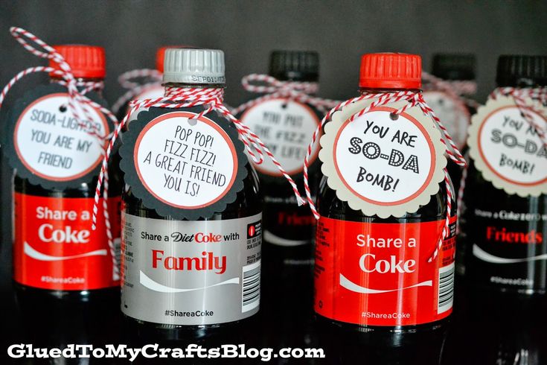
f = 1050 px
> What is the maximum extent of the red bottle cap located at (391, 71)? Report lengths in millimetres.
30 mm
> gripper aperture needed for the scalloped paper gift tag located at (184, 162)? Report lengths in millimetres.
62 mm
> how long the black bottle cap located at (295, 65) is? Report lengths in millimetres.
29 mm
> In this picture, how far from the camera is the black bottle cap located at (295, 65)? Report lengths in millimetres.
628 mm
